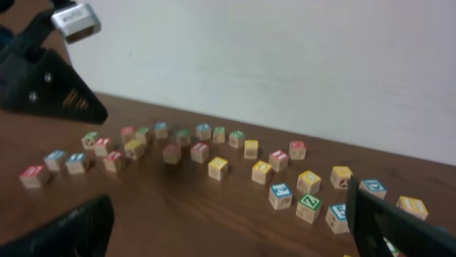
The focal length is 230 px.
Along the gripper's pointing direction, the yellow block near (x=308, y=175) lies ahead of the fingertips by 28 cm.
Measured against the claw, the yellow block near (x=308, y=175) lies right.
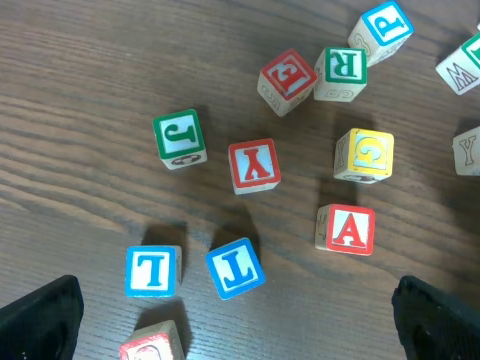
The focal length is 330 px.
Along the gripper's pointing direction, the block near (x=231, y=260) lies ahead of the fingertips by 9 cm.
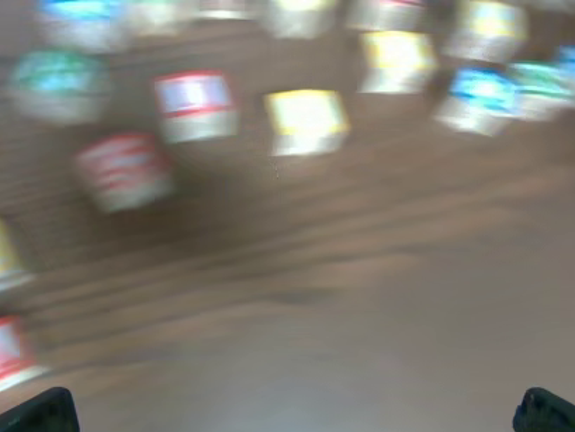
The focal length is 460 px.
Along the gripper's pointing direction, the yellow block near (x=304, y=110) lies ahead of the fingertips by 23 cm.
